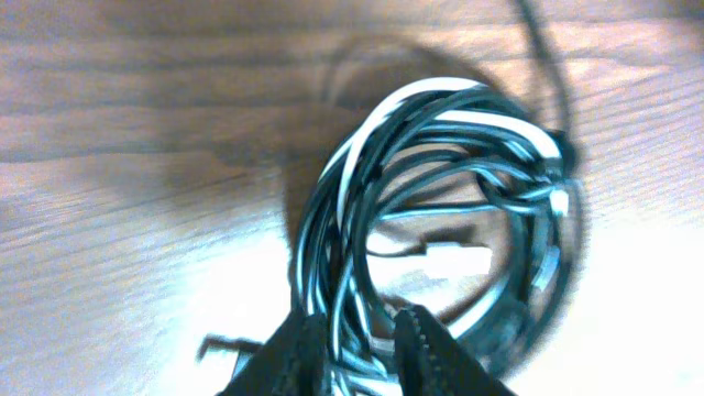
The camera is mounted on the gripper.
The z-distance from the camera to the spot at pixel (404, 213) is 145 millimetres.
The z-distance from the camera to the spot at pixel (614, 172) is 174 millimetres.
The z-distance from the camera to the spot at pixel (321, 108) is 132 millimetres.
The z-distance from the camera to the spot at pixel (34, 372) is 123 millimetres.
The z-distance from the camera to the spot at pixel (592, 314) is 187 millimetres.
The z-distance from the camera to the spot at pixel (422, 292) is 157 millimetres.
